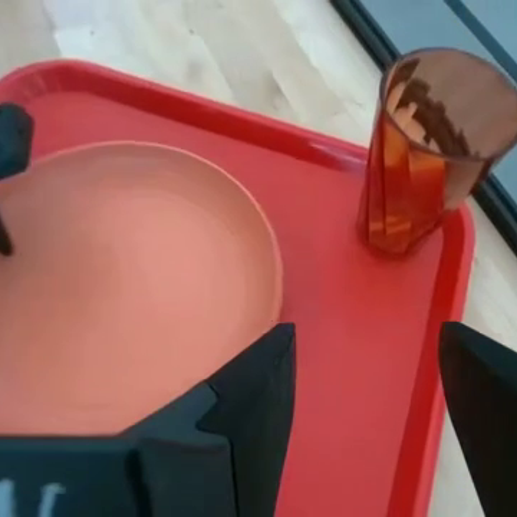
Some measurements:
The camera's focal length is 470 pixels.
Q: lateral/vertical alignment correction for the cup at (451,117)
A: Right 8.1 cm, then up 3.6 cm
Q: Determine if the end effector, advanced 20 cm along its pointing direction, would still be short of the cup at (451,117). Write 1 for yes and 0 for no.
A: 1
